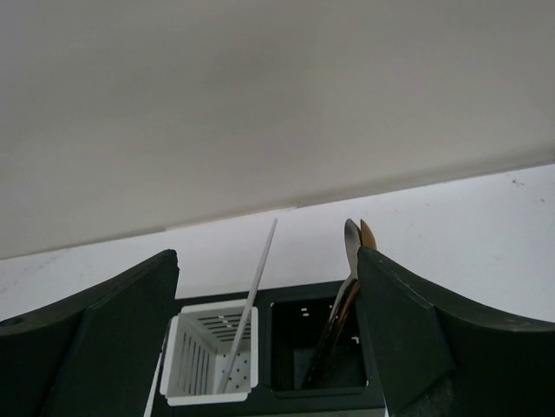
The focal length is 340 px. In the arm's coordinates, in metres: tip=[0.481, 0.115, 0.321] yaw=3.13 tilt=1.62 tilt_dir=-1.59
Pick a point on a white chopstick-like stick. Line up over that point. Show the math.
White chopstick-like stick: pixel (228, 368)
Where the gripper would land: (335, 414)
Offset right in the picture ≈ -0.093 m
Offset up in the picture ≈ 0.027 m
Picture right, in the arm's axes = (cos(yaw), sin(yaw)) = (cos(3.13), sin(3.13)) = (-1.000, 0.012)
Picture up, in the arm's axes = (-sin(yaw), cos(yaw)) = (-0.012, -1.000)
Move = offset right × picture right + offset up × picture up = -0.093 × (-1.000, 0.012) + 0.027 × (-0.012, -1.000) = (0.093, -0.028) m
Goal = tip + move = (0.481, 0.115) + (0.093, -0.028) = (0.574, 0.087) m
Length of the move = √(0.093² + (-0.028)²) = 0.097 m
Already lined up (within 0.02 m)? 0.097 ≥ 0.02, so no
